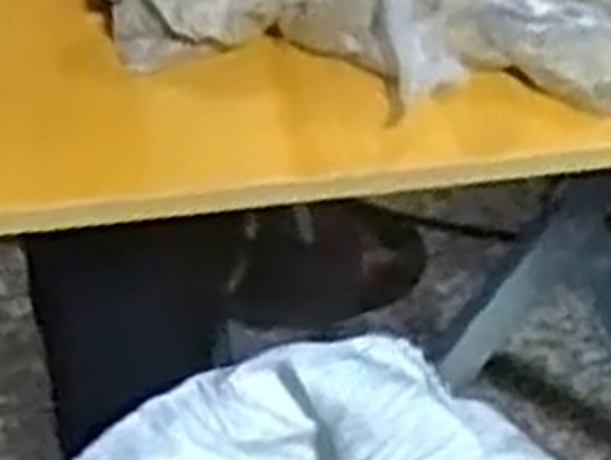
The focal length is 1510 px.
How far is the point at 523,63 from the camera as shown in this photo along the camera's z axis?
1.982 feet

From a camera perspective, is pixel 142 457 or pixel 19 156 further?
pixel 142 457

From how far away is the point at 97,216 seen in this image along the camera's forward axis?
0.561 meters

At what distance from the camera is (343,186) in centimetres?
57.0

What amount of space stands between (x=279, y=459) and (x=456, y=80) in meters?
0.309

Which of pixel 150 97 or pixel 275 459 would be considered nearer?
pixel 150 97

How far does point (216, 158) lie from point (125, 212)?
40 mm

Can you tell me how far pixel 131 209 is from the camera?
56.1 cm

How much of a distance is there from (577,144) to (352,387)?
9.37 inches

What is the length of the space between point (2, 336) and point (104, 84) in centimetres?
70.4

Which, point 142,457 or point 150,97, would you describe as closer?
point 150,97

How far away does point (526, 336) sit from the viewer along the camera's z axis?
1.238 metres

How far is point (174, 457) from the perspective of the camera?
0.824 m

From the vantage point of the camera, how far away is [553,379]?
122.0 centimetres

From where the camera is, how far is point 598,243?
883 mm

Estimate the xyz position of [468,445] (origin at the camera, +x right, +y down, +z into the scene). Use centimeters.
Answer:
(8.3, 11.1, 76.6)

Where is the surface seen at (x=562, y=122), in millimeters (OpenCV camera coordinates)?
(102, -43, 593)

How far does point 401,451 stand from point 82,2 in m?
0.280

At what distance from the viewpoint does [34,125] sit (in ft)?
1.973

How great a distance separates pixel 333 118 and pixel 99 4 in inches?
4.76

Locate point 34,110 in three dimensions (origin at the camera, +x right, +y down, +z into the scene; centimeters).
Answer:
(-10.5, -4.6, 60.6)
